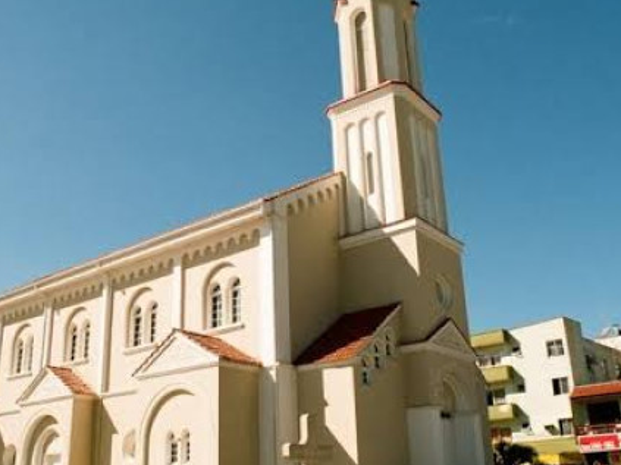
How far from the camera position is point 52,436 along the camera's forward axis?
26509 mm

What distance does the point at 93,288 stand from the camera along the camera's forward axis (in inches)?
1110

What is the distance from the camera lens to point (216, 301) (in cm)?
2395

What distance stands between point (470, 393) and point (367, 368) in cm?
538

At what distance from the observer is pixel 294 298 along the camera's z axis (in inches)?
877

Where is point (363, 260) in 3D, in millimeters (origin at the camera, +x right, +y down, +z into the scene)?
(1856, 993, 24178)

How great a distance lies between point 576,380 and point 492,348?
6609 mm

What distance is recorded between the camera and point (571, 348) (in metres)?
49.5

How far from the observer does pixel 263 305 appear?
856 inches

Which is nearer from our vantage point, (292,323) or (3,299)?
(292,323)

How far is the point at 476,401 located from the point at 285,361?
7.43 meters

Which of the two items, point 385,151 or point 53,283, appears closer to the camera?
point 385,151

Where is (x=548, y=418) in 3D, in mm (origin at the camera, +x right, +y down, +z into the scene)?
(16854, 13246, 48864)

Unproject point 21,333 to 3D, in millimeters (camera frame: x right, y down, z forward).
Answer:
(-13329, 4678, 31283)

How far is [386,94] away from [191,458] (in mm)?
14278

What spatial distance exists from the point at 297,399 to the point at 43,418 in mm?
11569

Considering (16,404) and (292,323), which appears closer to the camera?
(292,323)

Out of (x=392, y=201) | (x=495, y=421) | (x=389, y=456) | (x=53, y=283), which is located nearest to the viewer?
(x=389, y=456)

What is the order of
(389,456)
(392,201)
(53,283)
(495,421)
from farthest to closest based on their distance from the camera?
(495,421), (53,283), (392,201), (389,456)

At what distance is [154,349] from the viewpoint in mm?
22699

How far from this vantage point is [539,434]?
48.7 metres

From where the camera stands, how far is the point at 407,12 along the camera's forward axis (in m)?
28.0

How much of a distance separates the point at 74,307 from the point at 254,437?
1206 cm
